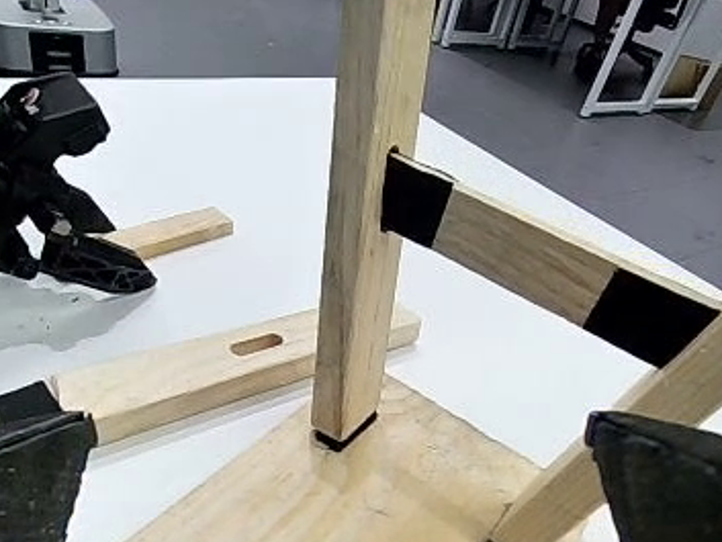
<question>How far away from the viewer does the surface at (528, 275) sit?
A. 7 centimetres
B. 22 centimetres
C. 12 centimetres</question>
<answer>B</answer>
<question>Relative to the surface at (686, 393), how far back does the surface at (318, 485) sit?
A. 7 centimetres
B. 14 centimetres</question>
<answer>A</answer>
<question>how far apart the surface at (82, 365) and the surface at (215, 475)
A. 31 centimetres
B. 20 centimetres
C. 13 centimetres</question>
<answer>C</answer>
<question>I'm trying to tell which is farther from the camera, the surface at (82, 365) or the surface at (262, 526).
A. the surface at (262, 526)
B. the surface at (82, 365)</question>
<answer>B</answer>
<question>Does the surface at (301, 328) appear deeper in the image than the surface at (215, 475)?
A. Yes
B. No</question>
<answer>A</answer>
